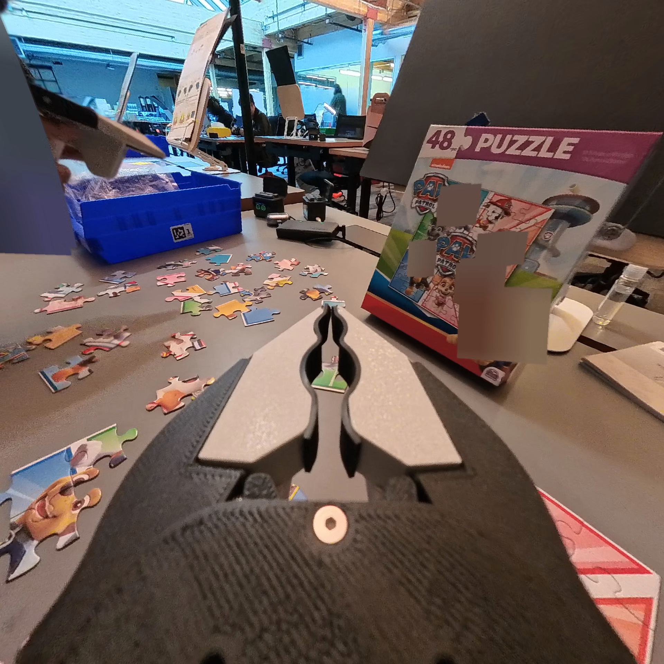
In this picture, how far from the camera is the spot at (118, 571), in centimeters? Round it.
Maybe 5 cm.
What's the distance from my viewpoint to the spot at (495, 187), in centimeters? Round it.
25 cm or so.
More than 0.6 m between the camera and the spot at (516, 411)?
No
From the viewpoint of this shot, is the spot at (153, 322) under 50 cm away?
Yes
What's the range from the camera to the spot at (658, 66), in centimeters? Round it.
Around 22 cm.
